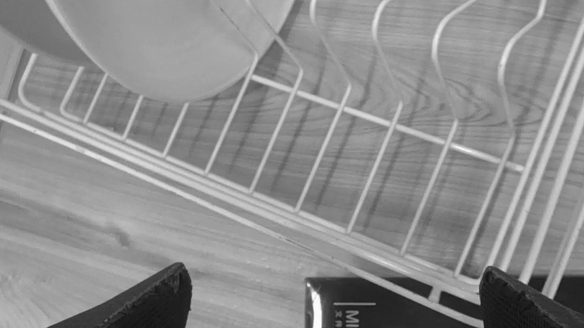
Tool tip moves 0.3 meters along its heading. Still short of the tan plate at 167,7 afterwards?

No.

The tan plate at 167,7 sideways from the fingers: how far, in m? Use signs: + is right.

-0.083

